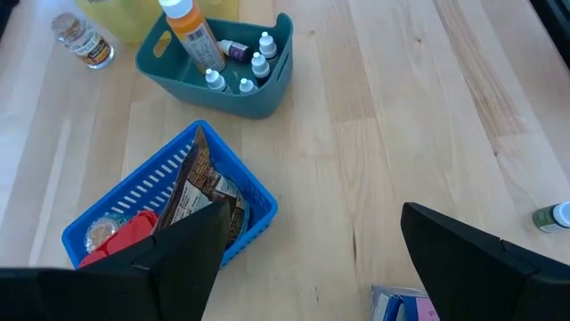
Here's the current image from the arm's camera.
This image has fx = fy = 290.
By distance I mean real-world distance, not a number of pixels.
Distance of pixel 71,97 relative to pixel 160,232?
40.2 cm.
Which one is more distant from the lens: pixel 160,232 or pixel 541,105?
Pixel 541,105.
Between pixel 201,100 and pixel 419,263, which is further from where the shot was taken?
Pixel 201,100.
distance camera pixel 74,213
31.1 cm.
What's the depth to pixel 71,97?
37.5 cm.
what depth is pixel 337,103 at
30.6 cm.
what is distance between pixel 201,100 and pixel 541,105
33.2 cm.
